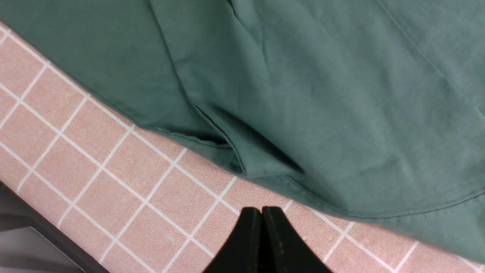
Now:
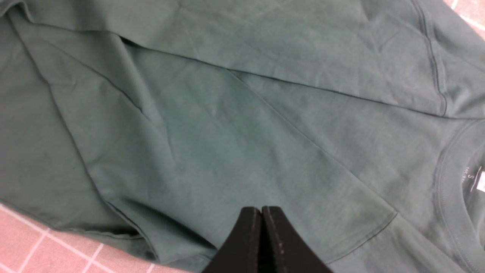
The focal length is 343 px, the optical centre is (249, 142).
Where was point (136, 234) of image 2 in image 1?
[223, 143]
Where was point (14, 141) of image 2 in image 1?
[103, 29]
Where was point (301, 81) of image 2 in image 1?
out of view
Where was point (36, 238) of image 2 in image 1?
[121, 133]
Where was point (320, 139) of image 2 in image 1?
[448, 65]
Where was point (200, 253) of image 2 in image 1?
[287, 174]
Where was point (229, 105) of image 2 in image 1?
[340, 11]
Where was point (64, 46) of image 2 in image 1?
out of view
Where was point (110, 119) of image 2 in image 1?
[203, 14]
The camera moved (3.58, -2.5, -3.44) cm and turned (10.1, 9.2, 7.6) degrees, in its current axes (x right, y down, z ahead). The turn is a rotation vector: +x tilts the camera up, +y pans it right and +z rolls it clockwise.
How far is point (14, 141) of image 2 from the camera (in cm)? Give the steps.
Match in image 1: (103, 29)
Lens distortion: small
Corrected for the turn = (103, 29) rotated by (-10.1, -9.2, -7.6) degrees = (29, 111)
Shift in y = 111 − 141 = -30 px
Pixels from centre = 111 − 142 = -31 px
Depth = (focal length × move down − pixels from centre × move ahead) ÷ shift = (343 × (-2.5) − (-31) × (-3.44)) ÷ (-30) = (-857.5 − 106.64) ÷ (-30) = -964.14 ÷ (-30) = 32.1 cm
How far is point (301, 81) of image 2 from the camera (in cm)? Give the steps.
Match in image 1: out of view, so can't triangulate
Estimated depth ≈ 35.5 cm
